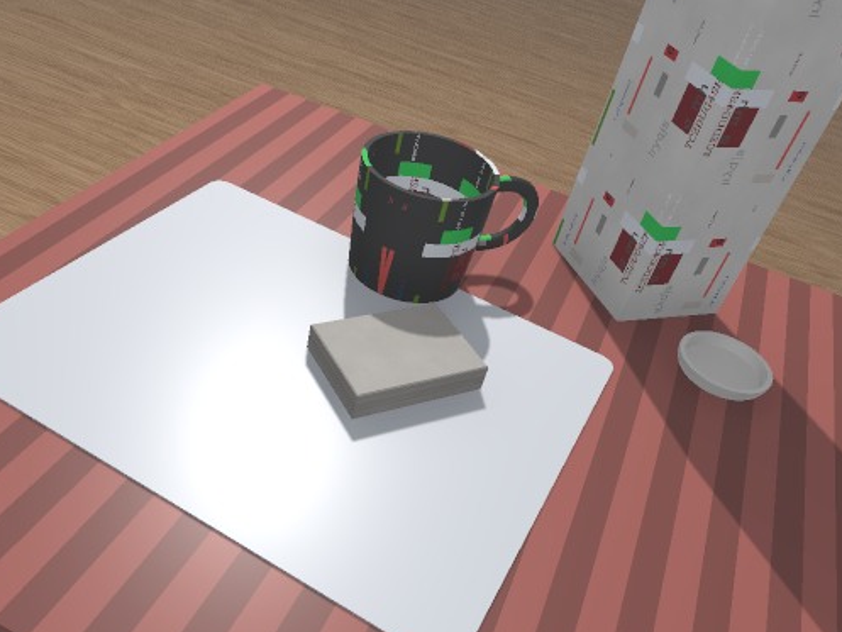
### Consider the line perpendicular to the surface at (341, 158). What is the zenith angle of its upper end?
0 deg.

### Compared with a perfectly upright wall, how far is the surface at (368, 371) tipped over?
90 deg.

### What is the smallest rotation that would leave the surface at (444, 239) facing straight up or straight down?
87 deg.

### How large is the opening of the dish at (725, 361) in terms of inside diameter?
5.3 centimetres.

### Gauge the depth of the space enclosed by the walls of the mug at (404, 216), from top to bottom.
7.4 centimetres.

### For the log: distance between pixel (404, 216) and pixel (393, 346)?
7.9 centimetres.

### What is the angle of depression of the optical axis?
36 deg.

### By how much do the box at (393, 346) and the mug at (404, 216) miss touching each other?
2.0 centimetres.

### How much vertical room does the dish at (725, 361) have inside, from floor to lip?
0.7 centimetres.

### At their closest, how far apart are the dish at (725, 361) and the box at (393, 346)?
14.0 centimetres.

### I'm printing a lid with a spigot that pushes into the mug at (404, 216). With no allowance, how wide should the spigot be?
7.9 centimetres.

